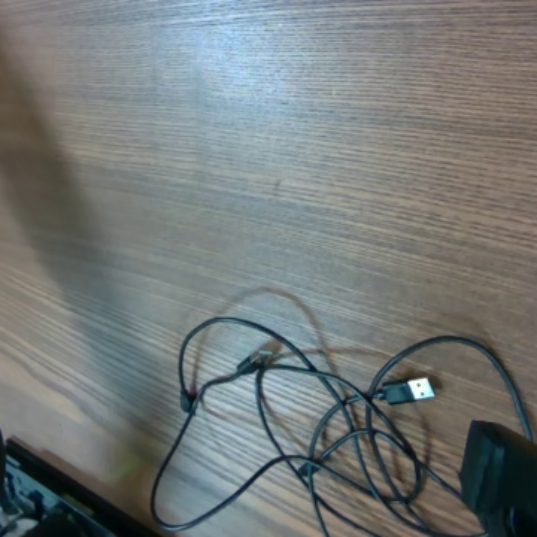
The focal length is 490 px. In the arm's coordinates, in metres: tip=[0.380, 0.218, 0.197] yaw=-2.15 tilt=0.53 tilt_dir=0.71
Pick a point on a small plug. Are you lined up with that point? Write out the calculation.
Small plug: pixel (397, 393)
Going straight down, the gripper lands at: (427, 241)
Offset right in the picture ≈ -0.006 m
Offset up in the picture ≈ -0.096 m
Picture right, in the arm's axes = (cos(yaw), sin(yaw)) = (cos(-2.15), sin(-2.15)) = (-0.547, -0.837)
Picture up, in the arm's axes = (-sin(yaw), cos(yaw)) = (0.837, -0.547)
Move = offset right × picture right + offset up × picture up = -0.006 × (-0.547, -0.837) + (-0.096) × (0.837, -0.547) = (-0.077, 0.058) m
Goal = tip + move = (0.380, 0.218) + (-0.077, 0.058) = (0.303, 0.276) m
Distance to move = √((-0.077)² + 0.058²) = 0.096 m
Lined up (within 0.02 m)? 0.096 ≥ 0.02, so no
